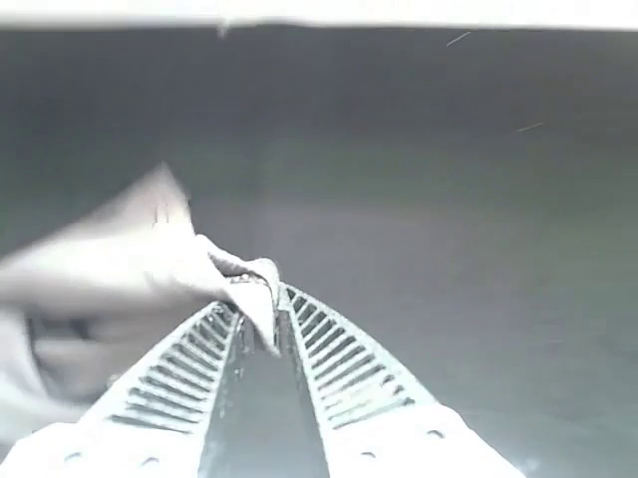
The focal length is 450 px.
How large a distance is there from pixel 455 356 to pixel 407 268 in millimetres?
69

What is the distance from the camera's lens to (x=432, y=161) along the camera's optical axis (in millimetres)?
365

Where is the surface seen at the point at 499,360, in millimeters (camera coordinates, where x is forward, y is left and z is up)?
(309, -130, -87)

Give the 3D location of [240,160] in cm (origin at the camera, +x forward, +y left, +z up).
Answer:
(37.9, 5.6, 6.0)

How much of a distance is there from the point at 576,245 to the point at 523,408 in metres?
0.125

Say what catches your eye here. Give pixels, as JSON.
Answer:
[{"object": "grey shirt", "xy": [121, 263]}]

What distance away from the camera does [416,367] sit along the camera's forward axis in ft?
1.021

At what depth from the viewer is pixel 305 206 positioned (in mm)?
362

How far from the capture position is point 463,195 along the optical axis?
14.00 inches

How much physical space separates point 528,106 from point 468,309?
0.169 metres

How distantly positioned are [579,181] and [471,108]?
0.329 ft

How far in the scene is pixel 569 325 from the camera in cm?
31.5

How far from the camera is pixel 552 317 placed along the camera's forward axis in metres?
0.317

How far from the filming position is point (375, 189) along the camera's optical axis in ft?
1.191

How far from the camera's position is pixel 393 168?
1.200 ft
